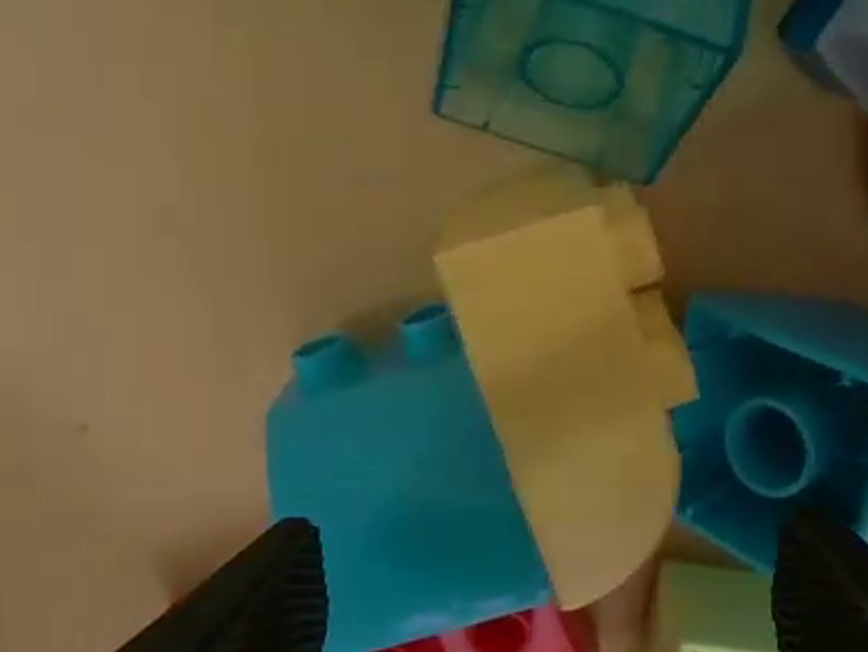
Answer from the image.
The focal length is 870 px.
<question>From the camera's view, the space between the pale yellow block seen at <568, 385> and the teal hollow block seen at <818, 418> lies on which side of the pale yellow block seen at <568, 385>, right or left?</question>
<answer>right</answer>
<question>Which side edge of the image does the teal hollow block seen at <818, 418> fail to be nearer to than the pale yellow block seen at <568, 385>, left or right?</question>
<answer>left</answer>
